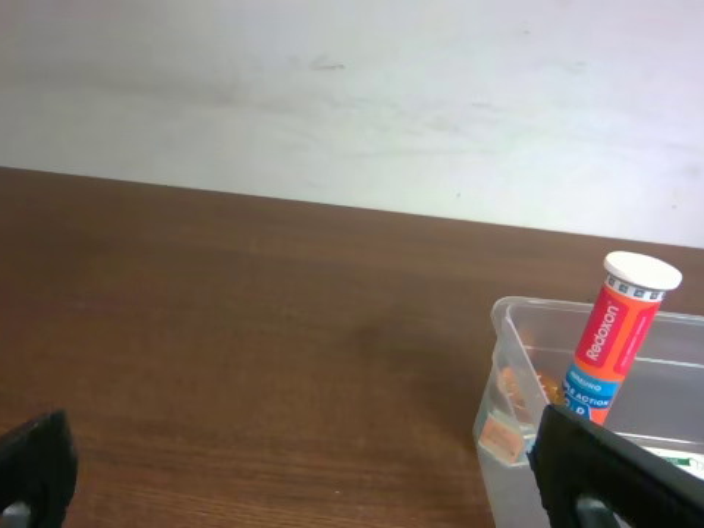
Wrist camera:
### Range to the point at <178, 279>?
0.436 m

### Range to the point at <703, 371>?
0.318 m

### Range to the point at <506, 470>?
0.301 m

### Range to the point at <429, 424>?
0.331 m

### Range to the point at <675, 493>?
0.065 m

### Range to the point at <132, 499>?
0.250 m

